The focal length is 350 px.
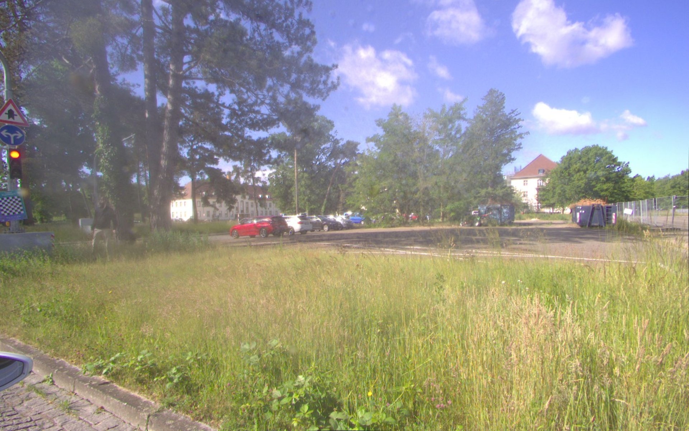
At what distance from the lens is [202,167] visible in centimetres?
4044

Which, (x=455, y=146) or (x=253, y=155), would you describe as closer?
(x=253, y=155)

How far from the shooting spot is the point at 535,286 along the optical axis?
14.4 feet

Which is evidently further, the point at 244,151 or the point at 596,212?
the point at 596,212

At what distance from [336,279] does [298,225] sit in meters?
19.9

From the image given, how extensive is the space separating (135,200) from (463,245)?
12758 mm

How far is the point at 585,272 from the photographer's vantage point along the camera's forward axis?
5443 millimetres

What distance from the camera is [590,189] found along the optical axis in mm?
66961

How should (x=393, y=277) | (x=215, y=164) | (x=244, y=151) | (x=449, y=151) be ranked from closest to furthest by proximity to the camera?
(x=393, y=277) < (x=244, y=151) < (x=449, y=151) < (x=215, y=164)

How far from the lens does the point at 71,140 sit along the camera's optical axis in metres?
34.3

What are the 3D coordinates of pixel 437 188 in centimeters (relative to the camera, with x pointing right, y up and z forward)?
(819, 289, 3115)

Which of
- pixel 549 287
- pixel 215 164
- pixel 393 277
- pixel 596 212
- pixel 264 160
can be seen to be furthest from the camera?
pixel 215 164

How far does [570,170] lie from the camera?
2671 inches

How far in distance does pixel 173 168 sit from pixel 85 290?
30.5ft

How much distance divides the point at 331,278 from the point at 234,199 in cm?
3628

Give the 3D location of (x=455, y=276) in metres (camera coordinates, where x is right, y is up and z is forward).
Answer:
(1.43, -0.68, 4.59)

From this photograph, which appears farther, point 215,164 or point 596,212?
point 215,164

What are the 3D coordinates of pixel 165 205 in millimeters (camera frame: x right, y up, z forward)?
(-6936, 615, 13614)

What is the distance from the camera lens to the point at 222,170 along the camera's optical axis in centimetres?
4336

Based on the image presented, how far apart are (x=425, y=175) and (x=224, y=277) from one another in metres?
25.4

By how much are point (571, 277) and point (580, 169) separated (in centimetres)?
7296

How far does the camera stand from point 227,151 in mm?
17167

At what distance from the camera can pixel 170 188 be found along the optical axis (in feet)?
45.3
